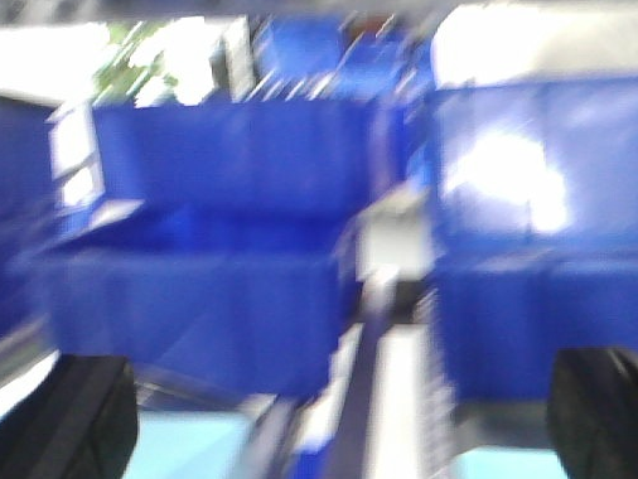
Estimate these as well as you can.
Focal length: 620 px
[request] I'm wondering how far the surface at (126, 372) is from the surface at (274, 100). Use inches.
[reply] 29.8in
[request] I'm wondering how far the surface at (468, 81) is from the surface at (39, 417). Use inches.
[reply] 22.4in
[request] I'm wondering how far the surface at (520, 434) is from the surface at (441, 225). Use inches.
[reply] 8.4in
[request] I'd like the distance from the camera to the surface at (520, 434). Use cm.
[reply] 58.5cm
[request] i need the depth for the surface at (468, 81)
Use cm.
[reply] 60.4cm
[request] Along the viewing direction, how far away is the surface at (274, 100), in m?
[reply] 0.841m
